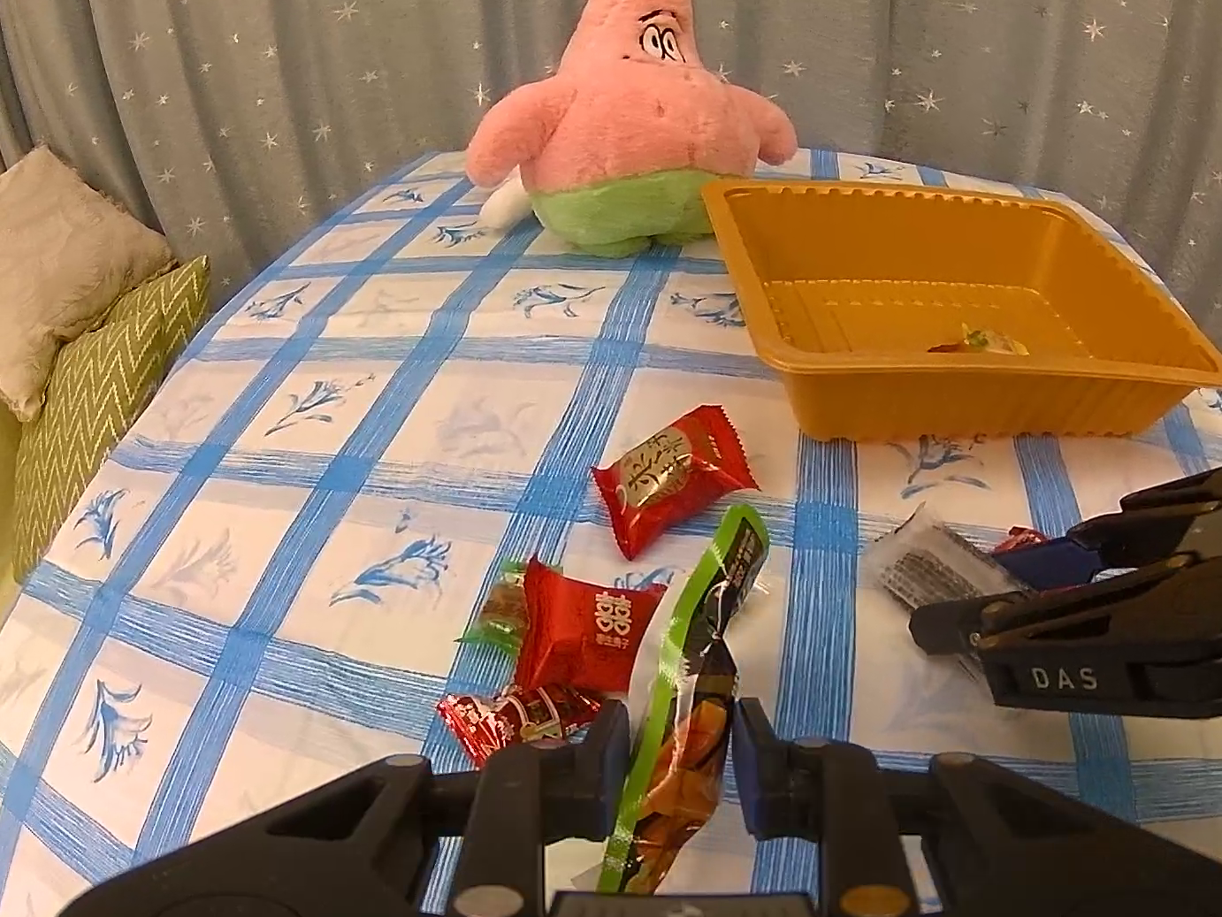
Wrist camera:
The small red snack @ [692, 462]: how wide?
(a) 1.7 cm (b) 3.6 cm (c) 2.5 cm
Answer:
b
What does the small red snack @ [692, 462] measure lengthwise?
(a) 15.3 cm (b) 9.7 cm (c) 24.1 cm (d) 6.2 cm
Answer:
d
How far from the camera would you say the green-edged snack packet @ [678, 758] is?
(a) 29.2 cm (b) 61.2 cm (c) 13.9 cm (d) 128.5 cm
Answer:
c
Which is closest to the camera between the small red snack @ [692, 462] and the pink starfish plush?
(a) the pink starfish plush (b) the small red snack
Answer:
b
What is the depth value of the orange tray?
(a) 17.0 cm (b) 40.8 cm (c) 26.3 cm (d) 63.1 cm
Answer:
b
